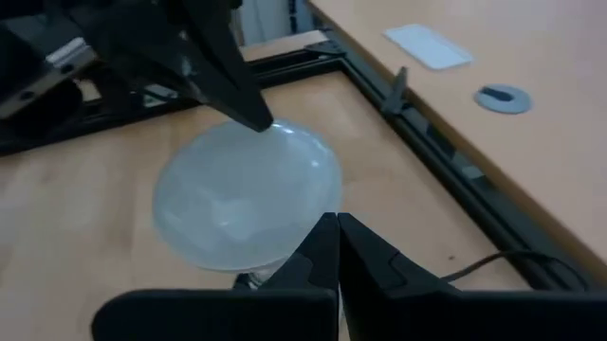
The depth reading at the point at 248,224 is 14.5 cm.
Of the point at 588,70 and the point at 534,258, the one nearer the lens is the point at 534,258.
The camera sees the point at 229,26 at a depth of 16.1 cm.
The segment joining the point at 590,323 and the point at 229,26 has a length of 17.3 cm.
